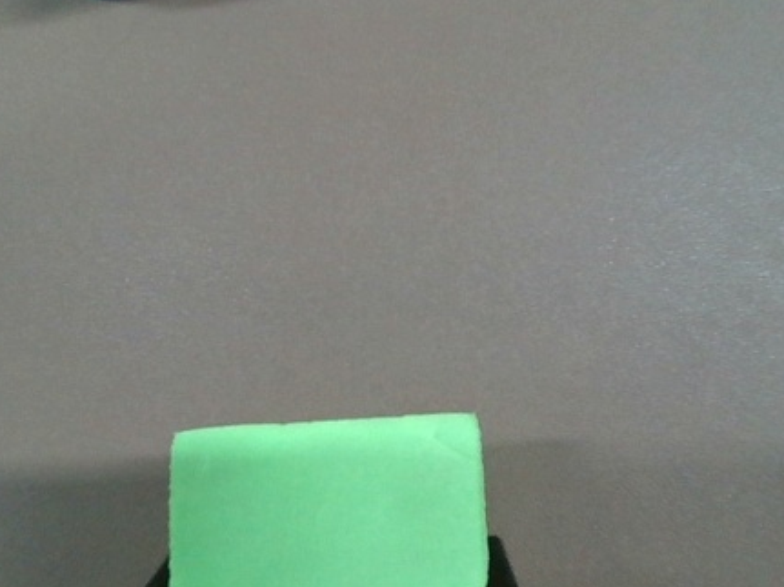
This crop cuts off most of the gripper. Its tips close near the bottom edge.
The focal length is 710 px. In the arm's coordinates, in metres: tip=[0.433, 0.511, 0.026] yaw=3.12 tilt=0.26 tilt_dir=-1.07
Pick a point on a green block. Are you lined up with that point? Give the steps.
Green block: at (331, 540)
Spot straight below the gripper: (340, 564)
Offset right in the picture: about 0.006 m
Offset up in the picture: about 0.014 m
Picture right, in the arm's axes = (cos(yaw), sin(yaw)) = (cos(3.12), sin(3.12)) = (-1.000, 0.022)
Picture up, in the arm's axes = (-sin(yaw), cos(yaw)) = (-0.022, -1.000)
Move = offset right * picture right + offset up * picture up = 0.006 * (-1.000, 0.022) + 0.014 * (-0.022, -1.000) = (-0.006, -0.014) m
Target = tip + move = (0.433, 0.511) + (-0.006, -0.014) = (0.427, 0.497) m
Length of the move = sqrt((-0.006)^2 + (-0.014)^2) = 0.015 m
Lined up (within 0.02 m)? 0.015 < 0.02, so yes
